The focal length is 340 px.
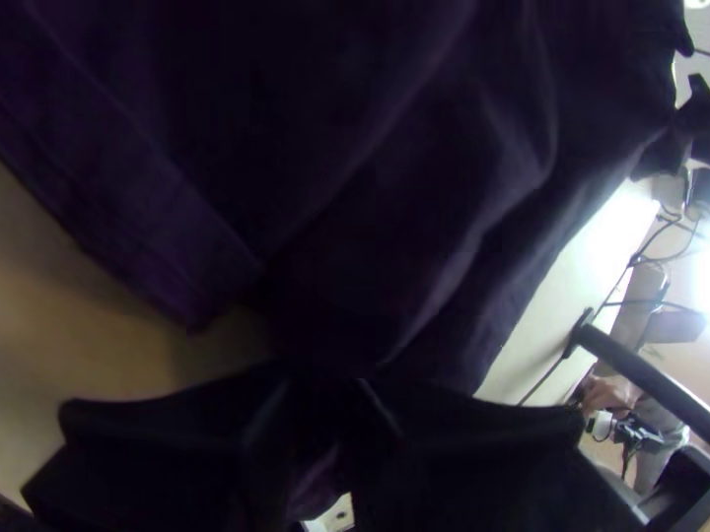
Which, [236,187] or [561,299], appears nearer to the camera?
[236,187]

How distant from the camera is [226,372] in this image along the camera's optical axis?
0.10 meters

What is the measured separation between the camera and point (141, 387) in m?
0.09

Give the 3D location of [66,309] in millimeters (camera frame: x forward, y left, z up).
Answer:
(66, 76, -12)

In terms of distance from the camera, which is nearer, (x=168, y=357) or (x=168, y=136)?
(x=168, y=136)

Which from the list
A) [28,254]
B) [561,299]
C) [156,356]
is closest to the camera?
[28,254]

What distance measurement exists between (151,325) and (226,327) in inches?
0.90

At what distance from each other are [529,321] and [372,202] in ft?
0.58

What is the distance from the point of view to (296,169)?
76mm

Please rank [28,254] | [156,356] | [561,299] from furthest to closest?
[561,299] > [156,356] > [28,254]

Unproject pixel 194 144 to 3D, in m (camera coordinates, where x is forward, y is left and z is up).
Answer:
(0.067, 0.035, 0.028)

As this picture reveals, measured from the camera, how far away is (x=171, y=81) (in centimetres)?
5.8

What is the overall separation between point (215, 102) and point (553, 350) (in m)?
0.33

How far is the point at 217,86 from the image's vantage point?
6.3cm

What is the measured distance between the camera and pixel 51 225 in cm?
5.7

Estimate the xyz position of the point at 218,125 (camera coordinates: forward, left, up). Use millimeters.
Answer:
(67, 30, 32)

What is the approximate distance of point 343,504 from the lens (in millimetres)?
189

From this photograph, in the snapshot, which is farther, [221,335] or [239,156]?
[221,335]

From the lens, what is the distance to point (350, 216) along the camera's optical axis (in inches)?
3.51

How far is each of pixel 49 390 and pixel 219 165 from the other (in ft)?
0.29

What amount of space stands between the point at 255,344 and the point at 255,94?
7.4 centimetres

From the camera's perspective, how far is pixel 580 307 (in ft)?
0.93
